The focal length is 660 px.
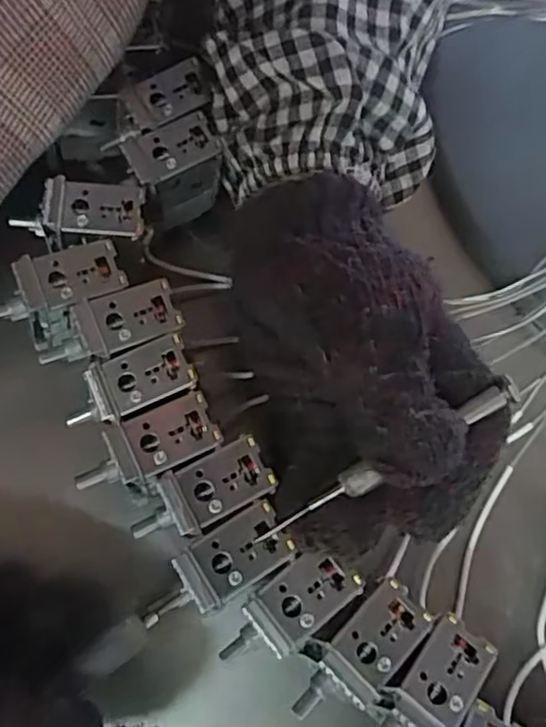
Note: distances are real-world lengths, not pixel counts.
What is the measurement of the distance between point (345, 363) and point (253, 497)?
0.188 feet

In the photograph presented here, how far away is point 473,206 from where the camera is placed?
0.338 m

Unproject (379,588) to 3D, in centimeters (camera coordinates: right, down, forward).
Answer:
(3.6, 7.7, 23.0)

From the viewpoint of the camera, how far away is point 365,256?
23.0cm

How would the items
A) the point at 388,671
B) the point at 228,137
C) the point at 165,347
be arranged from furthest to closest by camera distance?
the point at 228,137 → the point at 165,347 → the point at 388,671

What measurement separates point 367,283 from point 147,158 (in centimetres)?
10.8

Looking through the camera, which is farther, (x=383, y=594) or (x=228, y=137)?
(x=228, y=137)

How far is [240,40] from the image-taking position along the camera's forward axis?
25.2 cm

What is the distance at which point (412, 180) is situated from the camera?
0.294m

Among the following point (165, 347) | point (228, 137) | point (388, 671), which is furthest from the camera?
point (228, 137)

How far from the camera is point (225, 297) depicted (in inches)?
12.40

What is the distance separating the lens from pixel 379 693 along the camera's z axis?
21.8 cm

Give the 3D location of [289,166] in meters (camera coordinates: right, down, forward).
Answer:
(0.006, -0.074, 0.251)

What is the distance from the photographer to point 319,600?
0.225 meters

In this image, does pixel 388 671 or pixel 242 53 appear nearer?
pixel 388 671

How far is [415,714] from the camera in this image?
214 millimetres

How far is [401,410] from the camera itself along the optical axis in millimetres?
206

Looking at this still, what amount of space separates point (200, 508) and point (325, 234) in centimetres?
10.5

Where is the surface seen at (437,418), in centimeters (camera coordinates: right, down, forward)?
(5.0, 1.7, 20.5)

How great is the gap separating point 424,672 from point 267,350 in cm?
12.5

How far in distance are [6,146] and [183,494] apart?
5.46 inches

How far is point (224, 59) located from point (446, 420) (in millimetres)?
166

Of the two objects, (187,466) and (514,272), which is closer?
(187,466)
